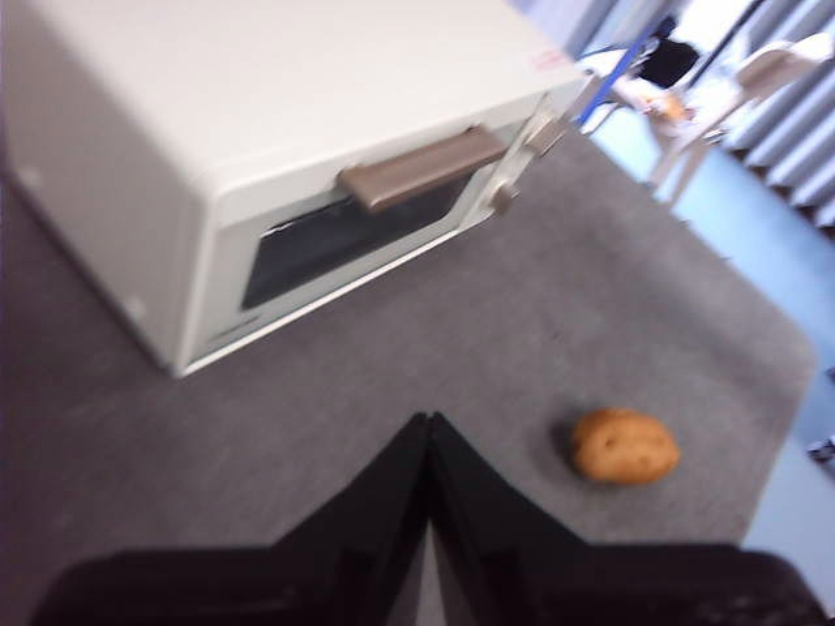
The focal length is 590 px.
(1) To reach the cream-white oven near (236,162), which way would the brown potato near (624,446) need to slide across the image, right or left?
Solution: left
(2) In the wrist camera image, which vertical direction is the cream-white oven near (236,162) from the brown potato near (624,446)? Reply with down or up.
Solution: up
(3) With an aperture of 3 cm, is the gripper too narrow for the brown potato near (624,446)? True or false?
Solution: true
